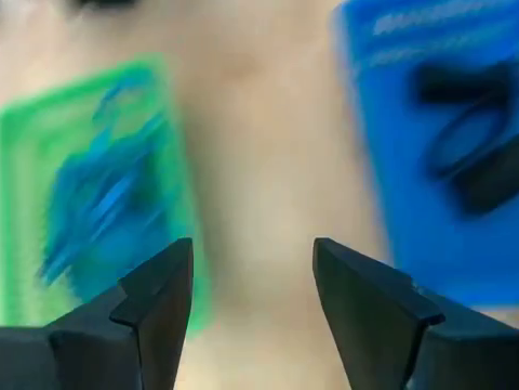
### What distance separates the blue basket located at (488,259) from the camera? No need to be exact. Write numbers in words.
eighteen centimetres

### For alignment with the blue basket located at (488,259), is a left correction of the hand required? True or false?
false

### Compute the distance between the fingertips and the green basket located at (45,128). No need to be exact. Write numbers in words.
eighteen centimetres

